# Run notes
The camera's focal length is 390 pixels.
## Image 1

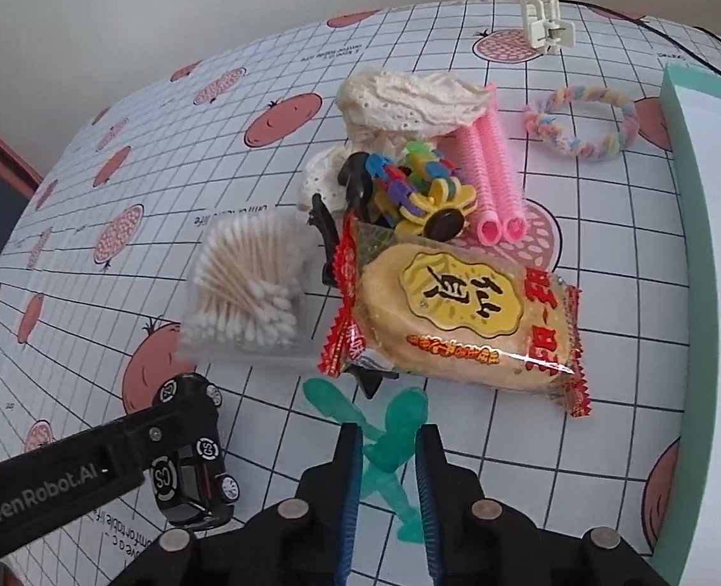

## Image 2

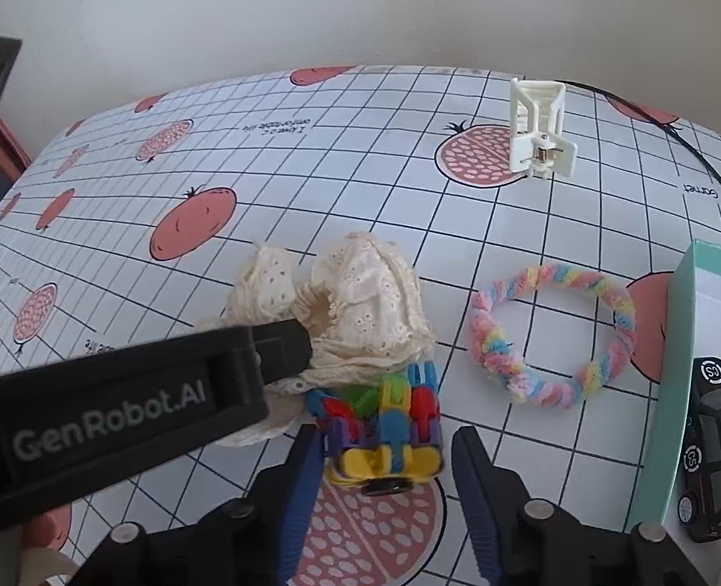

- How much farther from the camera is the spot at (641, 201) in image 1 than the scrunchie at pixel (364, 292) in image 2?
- 3.1 cm
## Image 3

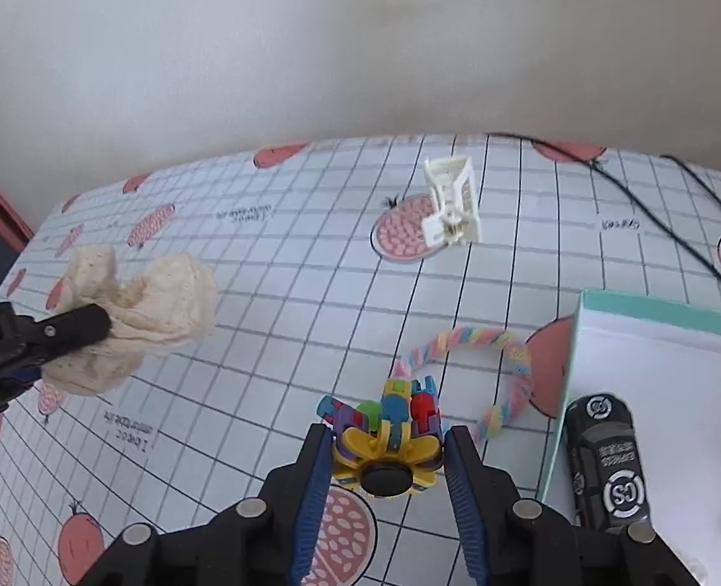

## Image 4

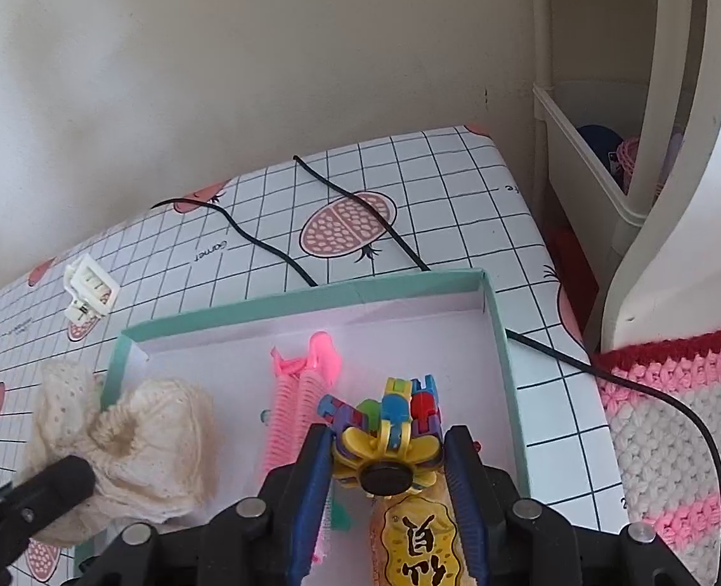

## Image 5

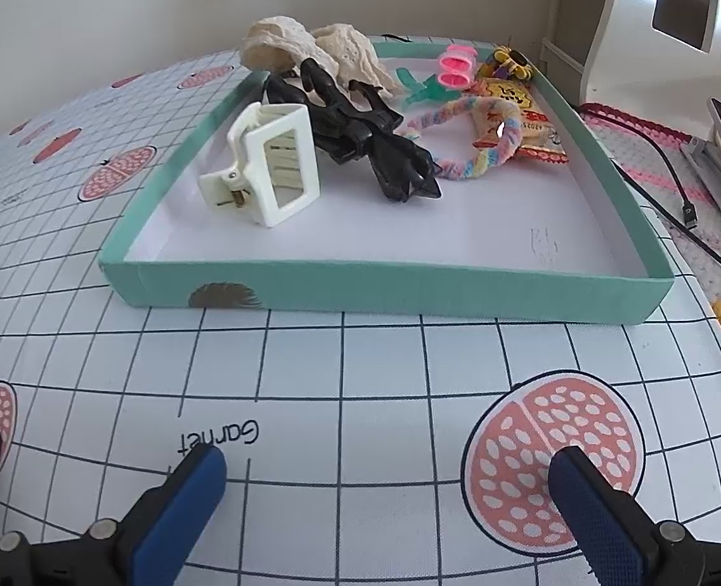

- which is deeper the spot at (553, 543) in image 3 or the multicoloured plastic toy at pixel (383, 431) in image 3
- the multicoloured plastic toy at pixel (383, 431) in image 3
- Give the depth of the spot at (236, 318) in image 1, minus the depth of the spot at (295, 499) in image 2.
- 9.3 cm
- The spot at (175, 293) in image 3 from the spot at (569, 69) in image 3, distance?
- around 38.5 cm
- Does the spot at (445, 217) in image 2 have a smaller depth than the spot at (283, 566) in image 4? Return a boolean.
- false
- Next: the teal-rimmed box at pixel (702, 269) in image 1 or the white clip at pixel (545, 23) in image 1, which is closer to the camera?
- the teal-rimmed box
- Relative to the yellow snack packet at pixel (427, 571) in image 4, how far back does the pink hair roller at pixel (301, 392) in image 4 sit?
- around 4.9 cm
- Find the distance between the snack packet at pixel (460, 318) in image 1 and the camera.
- around 11.5 cm
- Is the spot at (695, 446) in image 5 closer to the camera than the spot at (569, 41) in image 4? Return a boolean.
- true
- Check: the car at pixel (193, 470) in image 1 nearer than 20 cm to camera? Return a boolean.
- true
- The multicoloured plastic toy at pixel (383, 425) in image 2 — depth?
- around 11.0 cm
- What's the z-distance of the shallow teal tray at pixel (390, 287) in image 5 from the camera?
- around 13.4 cm
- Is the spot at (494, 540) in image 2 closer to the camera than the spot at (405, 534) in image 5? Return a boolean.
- true
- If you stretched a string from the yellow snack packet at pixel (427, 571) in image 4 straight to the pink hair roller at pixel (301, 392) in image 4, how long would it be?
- around 8.8 cm
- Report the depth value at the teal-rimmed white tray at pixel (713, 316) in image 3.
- around 13.8 cm
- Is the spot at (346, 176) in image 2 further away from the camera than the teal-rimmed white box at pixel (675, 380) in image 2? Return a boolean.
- true
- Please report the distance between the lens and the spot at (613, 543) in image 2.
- around 5.8 cm
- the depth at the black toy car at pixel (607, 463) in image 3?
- around 12.0 cm
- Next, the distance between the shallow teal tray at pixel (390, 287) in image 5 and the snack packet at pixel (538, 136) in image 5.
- around 14.7 cm
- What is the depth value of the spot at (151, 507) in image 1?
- around 17.2 cm
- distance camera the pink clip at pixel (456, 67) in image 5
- around 22.3 cm
